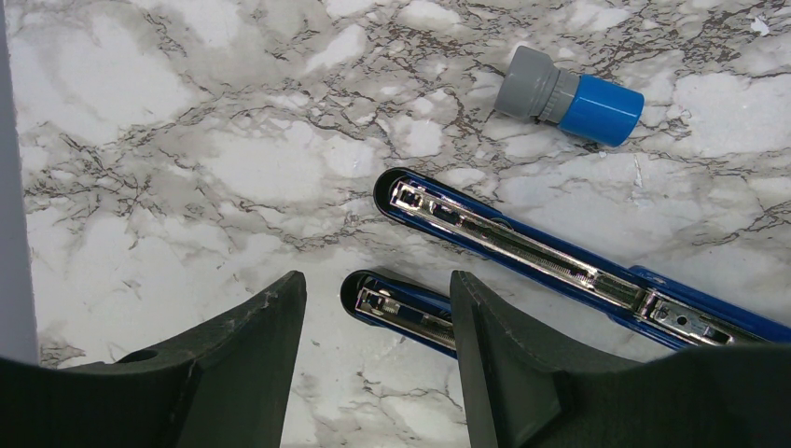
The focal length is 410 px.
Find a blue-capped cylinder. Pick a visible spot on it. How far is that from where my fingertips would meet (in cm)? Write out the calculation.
Where the fingertips would meet: pixel (379, 280), depth ≈ 14.9 cm
Blue-capped cylinder: pixel (594, 107), depth ≈ 18.7 cm
Ahead = object depth − fingertip depth = 18.7 − 14.9 = 3.8 cm
Right of the fingertips ≈ 9.8 cm
Down from the fingertips ≈ -7.5 cm
Total distance = √(ahead² + right² + down²) = √(3.8² + 9.8² + (-7.5)²) = 12.9 cm
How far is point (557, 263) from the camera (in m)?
0.20
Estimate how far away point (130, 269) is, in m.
0.27
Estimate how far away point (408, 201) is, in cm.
20.6
